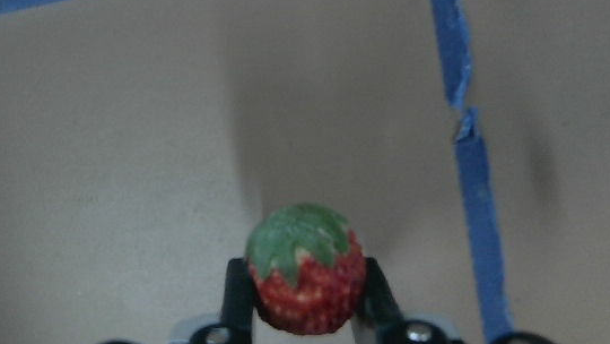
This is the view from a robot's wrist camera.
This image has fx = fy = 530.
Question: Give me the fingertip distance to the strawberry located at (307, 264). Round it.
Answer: 0.04 meters

